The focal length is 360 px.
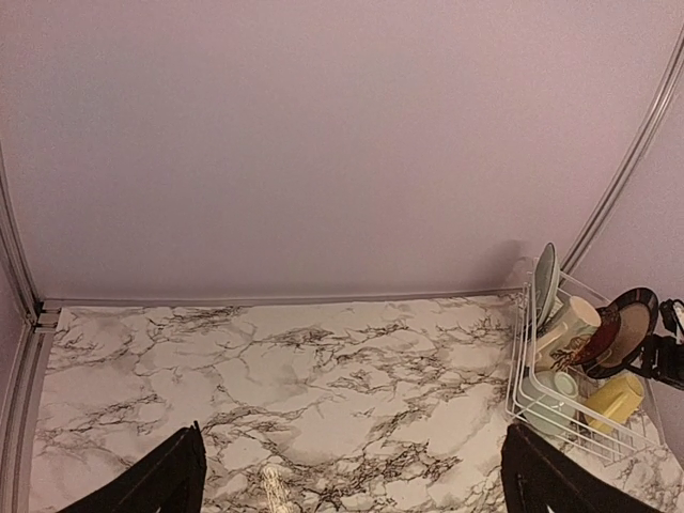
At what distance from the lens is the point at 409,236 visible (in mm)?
619

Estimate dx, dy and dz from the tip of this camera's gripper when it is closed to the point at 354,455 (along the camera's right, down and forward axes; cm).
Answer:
(0.6, 18.8, 31.7)

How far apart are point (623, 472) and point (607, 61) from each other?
77.2 centimetres

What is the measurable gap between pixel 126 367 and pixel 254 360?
0.596 ft

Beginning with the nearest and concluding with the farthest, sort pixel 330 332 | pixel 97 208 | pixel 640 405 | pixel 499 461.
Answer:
pixel 97 208, pixel 499 461, pixel 330 332, pixel 640 405

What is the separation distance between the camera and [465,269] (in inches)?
28.87

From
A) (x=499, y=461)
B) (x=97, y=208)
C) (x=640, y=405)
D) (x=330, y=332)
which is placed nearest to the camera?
(x=97, y=208)

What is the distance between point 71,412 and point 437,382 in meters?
0.529

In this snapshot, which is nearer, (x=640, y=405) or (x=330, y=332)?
(x=330, y=332)

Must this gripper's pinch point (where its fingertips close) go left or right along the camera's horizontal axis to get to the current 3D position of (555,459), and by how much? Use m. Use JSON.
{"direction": "right", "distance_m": 0.048}

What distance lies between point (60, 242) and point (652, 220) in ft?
3.847

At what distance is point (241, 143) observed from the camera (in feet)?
1.382

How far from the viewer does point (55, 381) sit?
0.345m

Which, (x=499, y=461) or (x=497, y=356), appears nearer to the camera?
(x=499, y=461)

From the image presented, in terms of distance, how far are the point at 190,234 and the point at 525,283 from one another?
0.780 meters

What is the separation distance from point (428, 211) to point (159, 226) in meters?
0.422

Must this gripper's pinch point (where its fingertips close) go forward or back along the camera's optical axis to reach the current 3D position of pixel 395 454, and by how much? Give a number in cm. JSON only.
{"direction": "forward", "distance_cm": 33.1}

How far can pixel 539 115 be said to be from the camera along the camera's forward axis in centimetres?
53.3

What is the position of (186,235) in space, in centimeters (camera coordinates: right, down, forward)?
(-23.0, -3.9, 47.6)

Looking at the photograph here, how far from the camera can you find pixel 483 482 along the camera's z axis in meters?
0.412

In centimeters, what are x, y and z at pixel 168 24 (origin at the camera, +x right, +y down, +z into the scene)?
(-19.6, -25.9, 29.8)

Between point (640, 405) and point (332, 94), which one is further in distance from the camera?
point (640, 405)

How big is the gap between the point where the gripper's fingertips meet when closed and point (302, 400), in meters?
0.391

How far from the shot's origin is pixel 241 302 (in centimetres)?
56.1

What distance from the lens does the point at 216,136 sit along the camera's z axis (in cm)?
40.4

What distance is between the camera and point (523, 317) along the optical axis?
2.380 ft

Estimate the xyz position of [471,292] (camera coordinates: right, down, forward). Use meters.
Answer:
(0.281, 0.066, 0.793)
